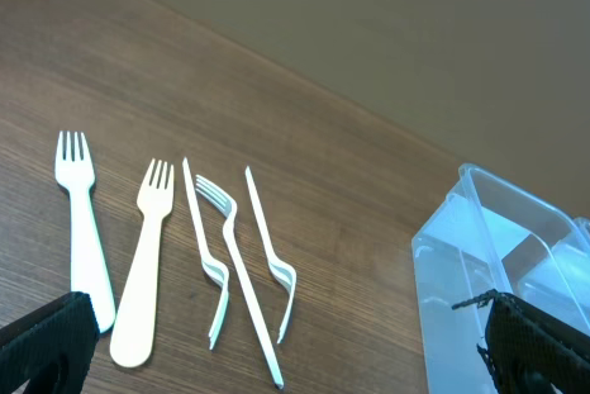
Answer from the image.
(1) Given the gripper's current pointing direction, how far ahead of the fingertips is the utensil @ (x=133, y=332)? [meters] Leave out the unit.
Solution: 0.097
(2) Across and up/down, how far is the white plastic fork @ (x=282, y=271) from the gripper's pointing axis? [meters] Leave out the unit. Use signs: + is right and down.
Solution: -0.008, 0.137
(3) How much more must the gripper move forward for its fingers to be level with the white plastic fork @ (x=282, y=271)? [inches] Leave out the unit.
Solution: 6.9
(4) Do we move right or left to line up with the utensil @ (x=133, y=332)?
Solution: left
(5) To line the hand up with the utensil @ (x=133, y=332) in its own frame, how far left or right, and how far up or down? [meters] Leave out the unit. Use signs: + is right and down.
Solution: -0.091, 0.115
